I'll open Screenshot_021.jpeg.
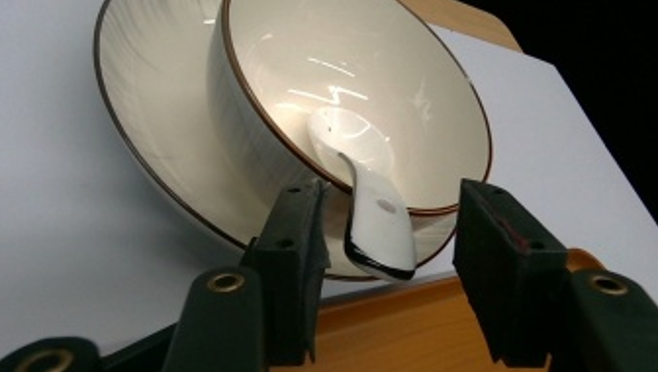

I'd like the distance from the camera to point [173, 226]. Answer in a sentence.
The camera is 6.5 in from point [173, 226].
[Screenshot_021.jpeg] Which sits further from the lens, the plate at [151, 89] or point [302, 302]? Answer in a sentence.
The plate at [151, 89] is further.
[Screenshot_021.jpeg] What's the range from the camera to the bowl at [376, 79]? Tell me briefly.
Somewhere near 7.8 in.
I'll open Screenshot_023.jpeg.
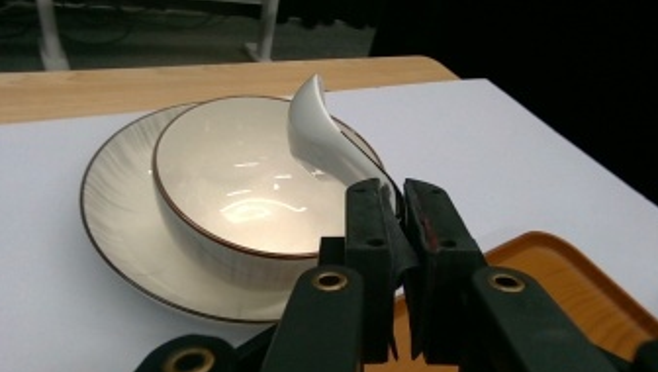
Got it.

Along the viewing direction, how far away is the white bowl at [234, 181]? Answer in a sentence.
The depth is 9.7 in.
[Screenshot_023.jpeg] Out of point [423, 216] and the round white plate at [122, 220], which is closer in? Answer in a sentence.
That's point [423, 216].
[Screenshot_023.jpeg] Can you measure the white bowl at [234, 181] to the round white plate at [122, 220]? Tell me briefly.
Estimated: 2.5 in.
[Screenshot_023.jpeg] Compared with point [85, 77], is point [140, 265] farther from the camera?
No.
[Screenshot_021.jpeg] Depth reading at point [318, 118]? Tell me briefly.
Roughly 7.6 in.
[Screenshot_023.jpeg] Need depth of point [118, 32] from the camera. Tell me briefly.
Looks like 66.4 in.
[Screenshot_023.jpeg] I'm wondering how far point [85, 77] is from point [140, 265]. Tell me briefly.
Somewhere around 9.5 in.
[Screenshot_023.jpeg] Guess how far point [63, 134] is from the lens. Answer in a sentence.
The camera is 11.6 in from point [63, 134].
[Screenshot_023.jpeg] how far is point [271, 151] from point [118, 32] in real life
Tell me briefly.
~68.0 in
